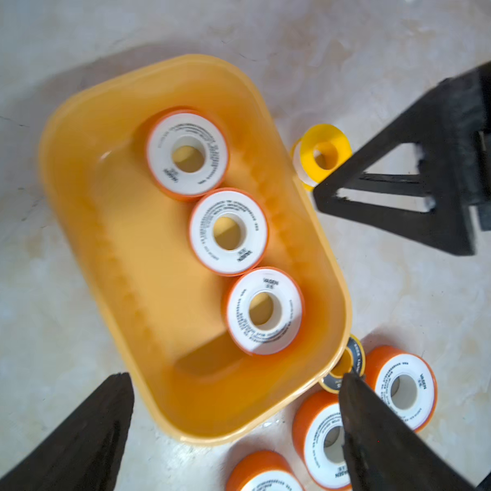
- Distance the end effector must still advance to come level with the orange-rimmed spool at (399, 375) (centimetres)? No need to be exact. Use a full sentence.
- The approach-axis offset between the TCP and the orange-rimmed spool at (399, 375) is 12cm.
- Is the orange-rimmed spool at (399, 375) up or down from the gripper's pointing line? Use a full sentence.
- In the end effector's frame, the vertical direction toward the orange-rimmed spool at (399, 375) is down.
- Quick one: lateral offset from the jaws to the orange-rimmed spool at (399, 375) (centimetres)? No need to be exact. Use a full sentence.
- The sideways correction needed to align the end effector with the orange-rimmed spool at (399, 375) is 16cm right.
